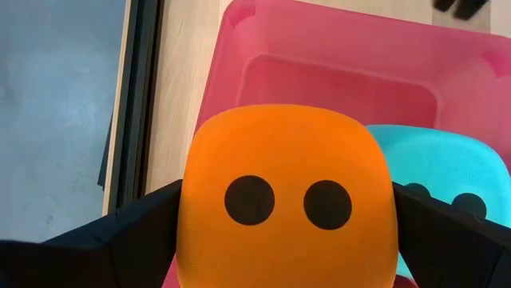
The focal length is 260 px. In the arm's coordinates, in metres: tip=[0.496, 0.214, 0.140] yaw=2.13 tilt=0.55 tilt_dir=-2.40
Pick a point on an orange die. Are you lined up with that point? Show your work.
Orange die: at (287, 201)
Going straight down, the gripper lands at: (281, 191)
Gap right in the image ~ 0.003 m
Gap up in the image ~ -0.003 m
Image right, in the arm's axes = (cos(yaw), sin(yaw)) = (cos(2.13), sin(2.13)) = (-0.531, 0.848)
Image up, in the arm's axes = (-sin(yaw), cos(yaw)) = (-0.848, -0.531)
Move = gap right * image right + gap up * image up = 0.003 * (-0.531, 0.848) + (-0.003) * (-0.848, -0.531) = (0.001, 0.004) m
New position = tip + move = (0.496, 0.214) + (0.001, 0.004) = (0.497, 0.218) m
Distance to move = sqrt(0.001**2 + 0.004**2) = 0.004 m
Lined up (within 0.02 m)? 0.004 < 0.02, so yes
